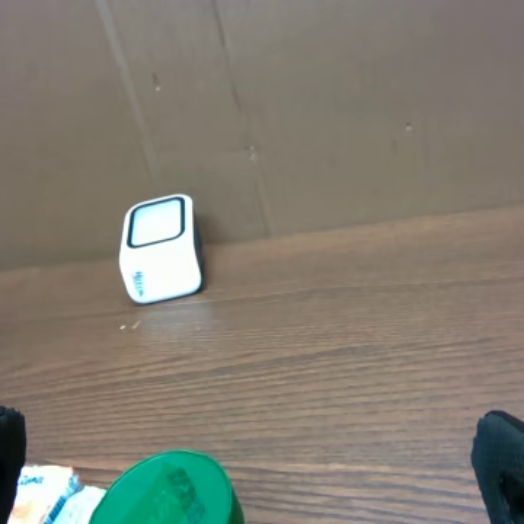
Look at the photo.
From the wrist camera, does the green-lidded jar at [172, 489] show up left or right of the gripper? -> left
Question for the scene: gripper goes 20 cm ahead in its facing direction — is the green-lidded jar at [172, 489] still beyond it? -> no
